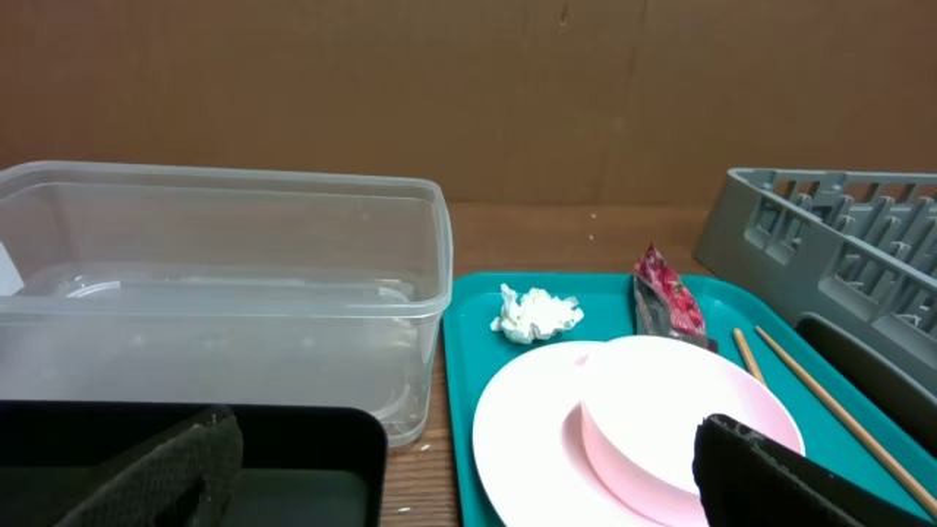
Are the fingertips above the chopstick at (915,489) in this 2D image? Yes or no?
Yes.
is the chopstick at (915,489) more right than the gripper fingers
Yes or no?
yes
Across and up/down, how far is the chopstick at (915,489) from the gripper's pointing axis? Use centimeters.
The gripper should go 27.1 cm to the right and 17.6 cm down.
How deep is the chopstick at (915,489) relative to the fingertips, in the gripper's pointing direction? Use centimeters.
Something like 12.7 cm.
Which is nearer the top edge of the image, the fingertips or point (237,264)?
Point (237,264) is closer to the top edge than the fingertips.
